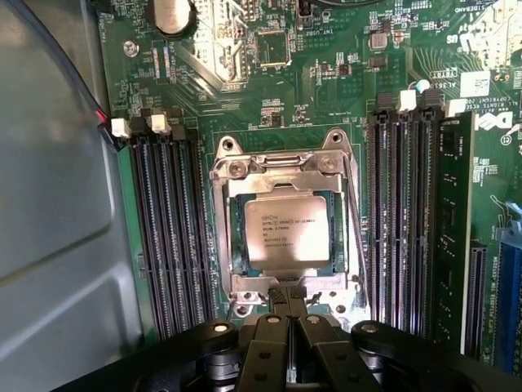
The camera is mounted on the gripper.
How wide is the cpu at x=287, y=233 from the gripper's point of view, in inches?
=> Approx. 1.7 in.
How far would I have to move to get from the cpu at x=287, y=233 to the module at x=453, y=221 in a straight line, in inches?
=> Approx. 3.0 in.
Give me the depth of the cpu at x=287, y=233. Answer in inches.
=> Approx. 6.6 in.
